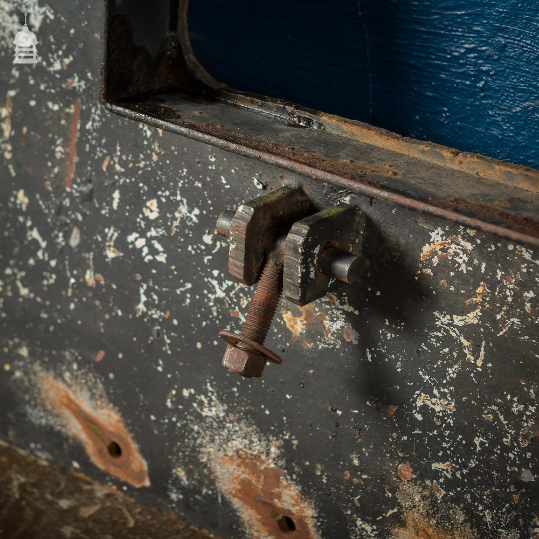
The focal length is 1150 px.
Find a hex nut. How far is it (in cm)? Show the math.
Position in the image: (243, 362)
Endpoints: (223, 355), (263, 369)
Apparent size = √((263 - 223)² + (369 - 355)²) = 42 px
Actual size ≈ 2.0 cm
Distance = focal length · actual size / apparent size = 1150 · 2.0 / 42 = 54.8 cm
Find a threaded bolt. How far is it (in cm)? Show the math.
Position in the image: (256, 324)
Endpoints: (240, 373), (279, 253)
Apparent size = √((279 - 240)² + (373 - 253)²) = 126 px
Actual size ≈ 6.1 cm
Distance = focal length · actual size / apparent size = 1150 · 6.1 / 126 = 55.7 cm
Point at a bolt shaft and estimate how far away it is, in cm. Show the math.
Position in the image: (264, 301)
Endpoints: (253, 340), (277, 256)
Apparent size = √((277 - 253)² + (340 - 256)²) = 87 px
Actual size ≈ 4.2 cm
Distance = focal length · actual size / apparent size = 1150 · 4.2 / 87 = 55.5 cm
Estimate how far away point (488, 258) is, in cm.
51.3
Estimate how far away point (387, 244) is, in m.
0.544
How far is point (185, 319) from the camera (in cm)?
64.3
